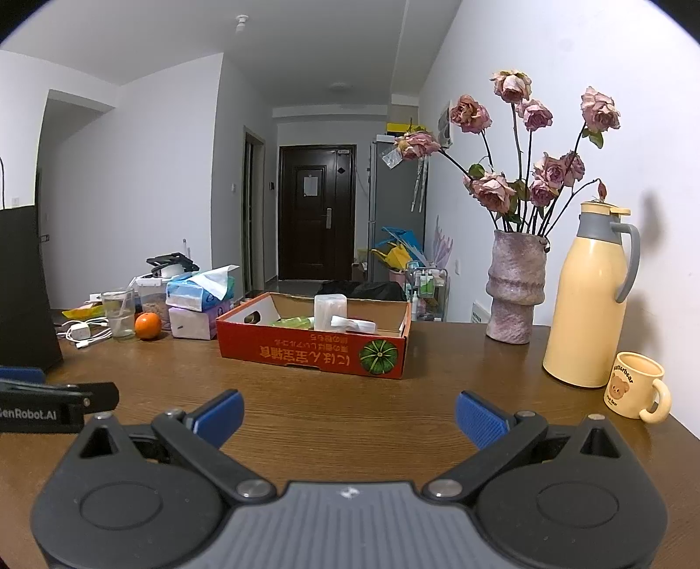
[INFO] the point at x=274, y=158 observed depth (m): 4.46
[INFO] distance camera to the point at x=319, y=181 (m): 4.70
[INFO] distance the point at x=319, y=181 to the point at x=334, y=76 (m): 1.80
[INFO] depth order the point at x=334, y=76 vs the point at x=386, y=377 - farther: point at x=334, y=76
